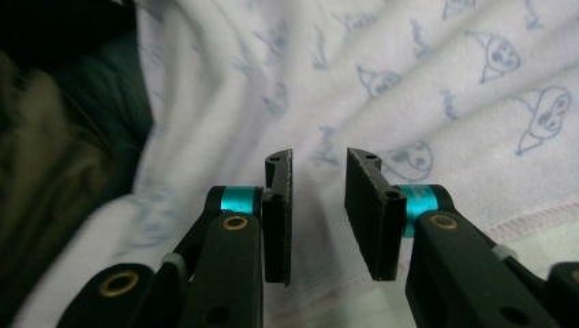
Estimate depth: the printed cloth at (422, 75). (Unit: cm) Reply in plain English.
The depth is 16.4 centimeters.
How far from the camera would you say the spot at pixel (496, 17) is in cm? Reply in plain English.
Roughly 16.1 centimeters from the viewpoint.
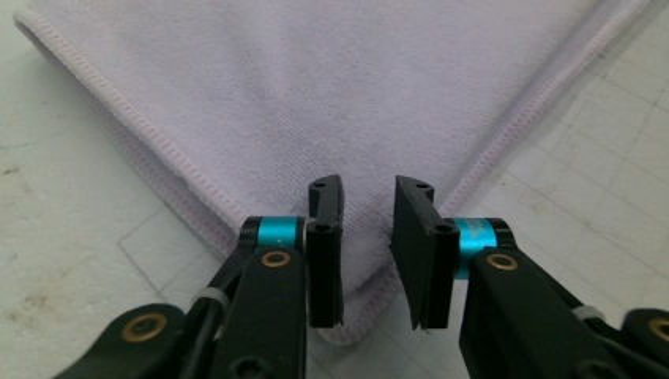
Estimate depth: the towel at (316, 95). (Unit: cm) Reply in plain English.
The depth is 14.6 centimeters.
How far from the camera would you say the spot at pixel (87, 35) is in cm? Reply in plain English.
Roughly 14.1 centimeters from the viewpoint.
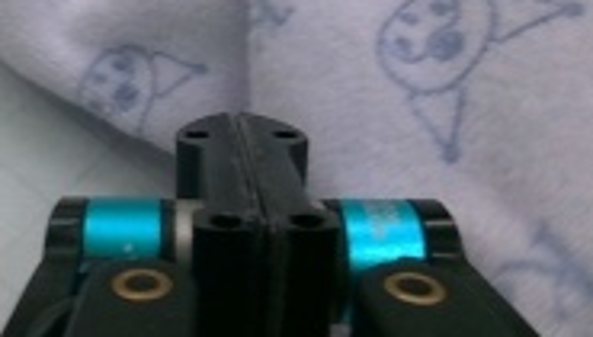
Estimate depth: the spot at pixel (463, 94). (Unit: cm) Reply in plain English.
The depth is 13.1 centimeters.
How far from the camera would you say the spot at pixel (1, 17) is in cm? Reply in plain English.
Roughly 14.6 centimeters from the viewpoint.
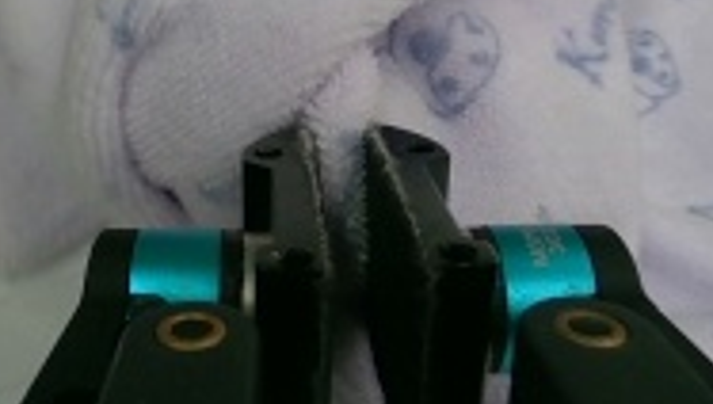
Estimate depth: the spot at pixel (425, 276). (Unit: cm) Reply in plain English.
The depth is 8.1 centimeters.
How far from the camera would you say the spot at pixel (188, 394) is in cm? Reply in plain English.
Roughly 6.3 centimeters from the viewpoint.
